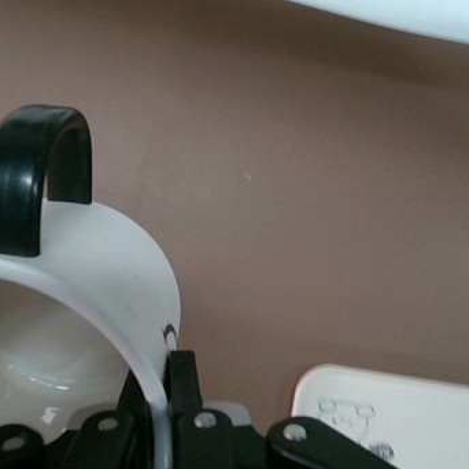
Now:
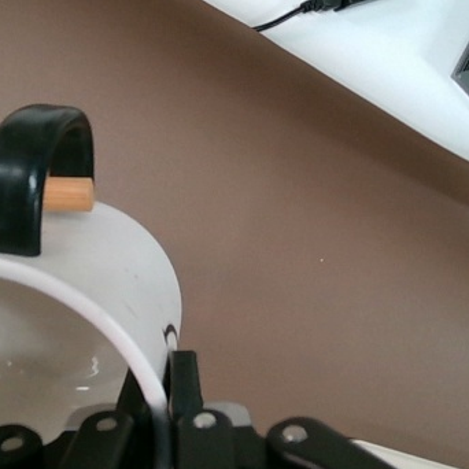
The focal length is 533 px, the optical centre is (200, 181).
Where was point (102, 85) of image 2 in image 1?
out of view
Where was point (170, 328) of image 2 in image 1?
moved
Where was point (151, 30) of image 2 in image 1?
out of view
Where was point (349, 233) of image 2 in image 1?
[279, 143]
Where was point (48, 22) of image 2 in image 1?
out of view
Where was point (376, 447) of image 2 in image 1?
[363, 375]
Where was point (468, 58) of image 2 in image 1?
out of view
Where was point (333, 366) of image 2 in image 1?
[288, 290]
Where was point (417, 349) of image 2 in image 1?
[399, 258]
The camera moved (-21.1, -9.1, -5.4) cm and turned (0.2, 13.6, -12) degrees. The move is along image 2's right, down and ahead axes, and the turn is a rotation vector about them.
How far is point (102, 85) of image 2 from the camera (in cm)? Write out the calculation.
Same point in image 1: out of view, so can't triangulate
Depth ≈ 49.5 cm
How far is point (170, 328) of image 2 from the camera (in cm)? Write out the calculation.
Same point in image 1: it moved, so can't triangulate
Depth ≈ 15.9 cm
